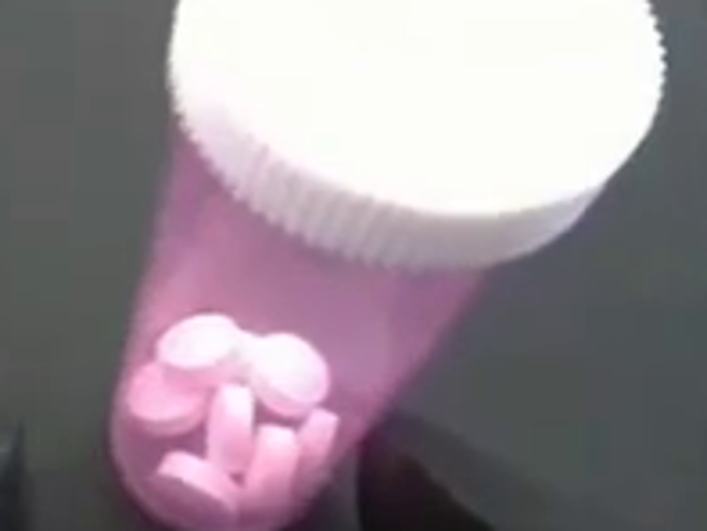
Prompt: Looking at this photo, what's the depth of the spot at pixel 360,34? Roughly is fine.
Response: I'd say 3 in.

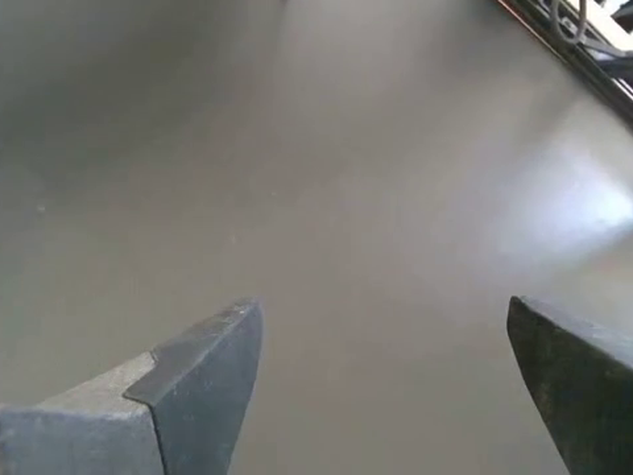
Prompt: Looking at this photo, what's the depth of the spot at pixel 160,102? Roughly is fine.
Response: I'd say 11 in.

